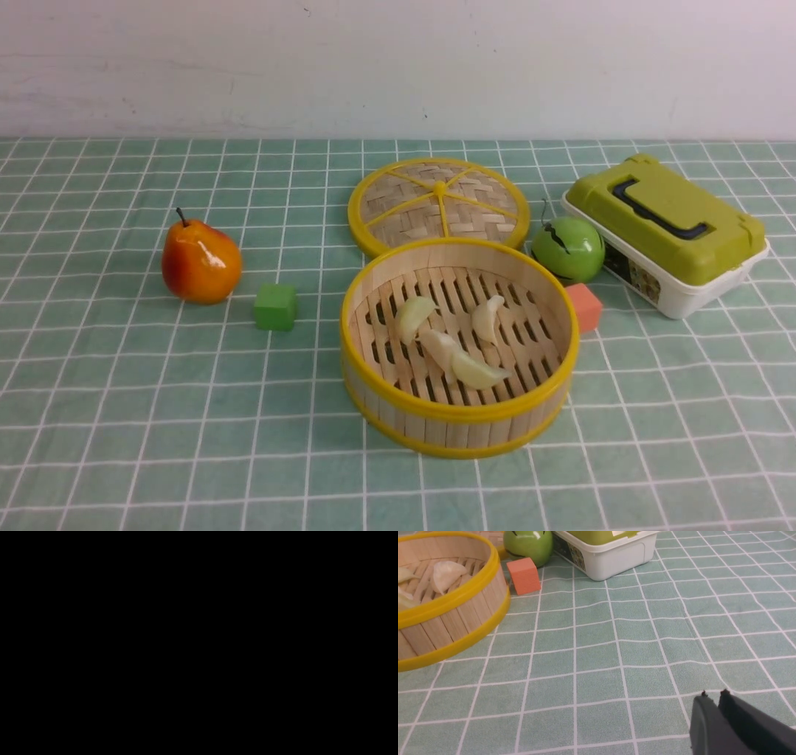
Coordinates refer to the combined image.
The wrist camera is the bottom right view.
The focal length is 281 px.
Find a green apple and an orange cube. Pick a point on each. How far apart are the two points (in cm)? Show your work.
Green apple: at (529, 545), depth ≈ 40.3 cm
Orange cube: at (523, 575), depth ≈ 38.1 cm
Offset across the image ≈ 4.8 cm
Depth offset = 40.3 − 38.1 = 2.2 cm
Straight-line distance = √(offset across the image² + depth offset²) = √(4.8² + 2.2²) = 5.3 cm
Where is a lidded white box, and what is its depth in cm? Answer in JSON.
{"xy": [612, 557], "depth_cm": 39.0}
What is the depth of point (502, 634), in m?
0.338
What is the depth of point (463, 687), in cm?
28.2
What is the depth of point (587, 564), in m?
0.396
